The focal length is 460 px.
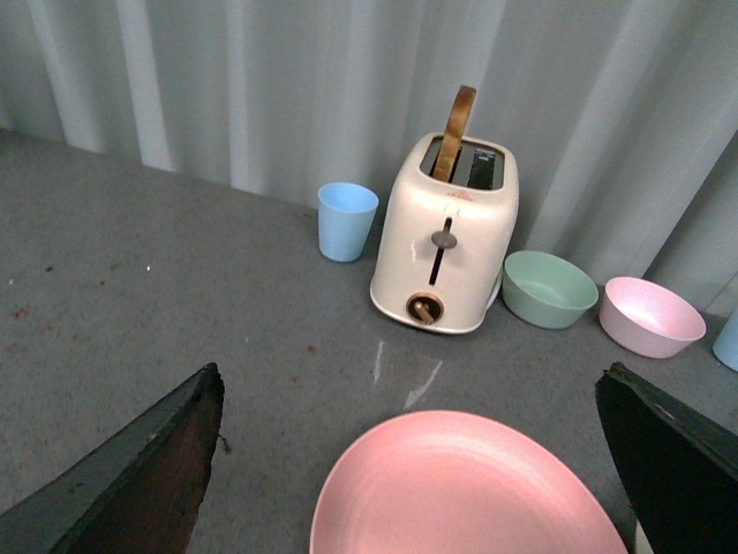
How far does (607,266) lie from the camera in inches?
25.92

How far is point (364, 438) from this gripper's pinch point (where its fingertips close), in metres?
0.29

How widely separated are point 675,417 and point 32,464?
41.5cm

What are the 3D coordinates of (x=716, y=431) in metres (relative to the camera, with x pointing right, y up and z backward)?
(0.058, -0.025, -0.076)

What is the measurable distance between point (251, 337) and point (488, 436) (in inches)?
9.97

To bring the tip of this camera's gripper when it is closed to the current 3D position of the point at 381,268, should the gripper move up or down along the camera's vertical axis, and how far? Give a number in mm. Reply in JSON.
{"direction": "up", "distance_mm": 39}

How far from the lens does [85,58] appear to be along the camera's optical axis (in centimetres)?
68.8

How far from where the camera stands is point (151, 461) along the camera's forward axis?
0.229ft

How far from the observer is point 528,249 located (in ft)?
2.23

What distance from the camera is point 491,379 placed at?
0.49 metres

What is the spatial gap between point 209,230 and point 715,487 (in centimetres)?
64.7

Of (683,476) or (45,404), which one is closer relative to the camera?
(683,476)

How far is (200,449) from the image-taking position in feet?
0.28

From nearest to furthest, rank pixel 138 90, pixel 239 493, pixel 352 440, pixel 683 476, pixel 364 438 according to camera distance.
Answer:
pixel 683 476, pixel 239 493, pixel 364 438, pixel 352 440, pixel 138 90

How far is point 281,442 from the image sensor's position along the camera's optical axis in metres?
0.39

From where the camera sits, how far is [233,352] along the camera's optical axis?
46.1 cm

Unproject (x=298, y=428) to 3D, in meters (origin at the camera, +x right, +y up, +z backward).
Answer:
(-0.062, -0.126, -0.402)

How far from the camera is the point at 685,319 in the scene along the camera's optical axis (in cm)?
58.9

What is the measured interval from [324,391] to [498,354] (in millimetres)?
208

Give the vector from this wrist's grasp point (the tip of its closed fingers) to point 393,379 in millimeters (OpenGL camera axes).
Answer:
(17, -75, -366)

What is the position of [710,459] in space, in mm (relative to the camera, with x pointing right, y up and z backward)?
(53, -27, -71)

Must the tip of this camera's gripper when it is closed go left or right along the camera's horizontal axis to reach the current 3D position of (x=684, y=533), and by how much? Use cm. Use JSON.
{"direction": "right", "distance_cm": 4.4}

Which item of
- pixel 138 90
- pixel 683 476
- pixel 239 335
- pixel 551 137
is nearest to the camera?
pixel 683 476

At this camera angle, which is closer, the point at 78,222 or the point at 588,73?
the point at 588,73

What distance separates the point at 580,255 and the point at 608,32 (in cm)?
30.2

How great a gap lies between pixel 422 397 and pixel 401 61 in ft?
1.42

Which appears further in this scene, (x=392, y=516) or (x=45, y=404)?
(x=45, y=404)
